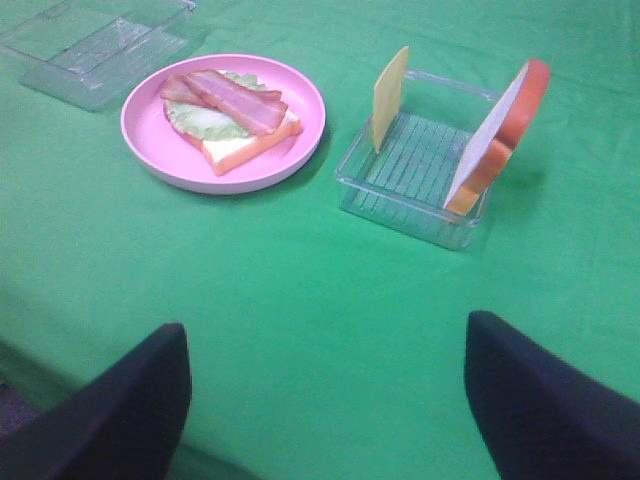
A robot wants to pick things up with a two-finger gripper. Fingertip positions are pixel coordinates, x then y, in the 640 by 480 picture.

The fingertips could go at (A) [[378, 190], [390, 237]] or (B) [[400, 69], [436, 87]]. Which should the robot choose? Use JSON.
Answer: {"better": "A", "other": "off_balance"}

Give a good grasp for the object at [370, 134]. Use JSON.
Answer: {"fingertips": [[331, 151], [384, 158]]}

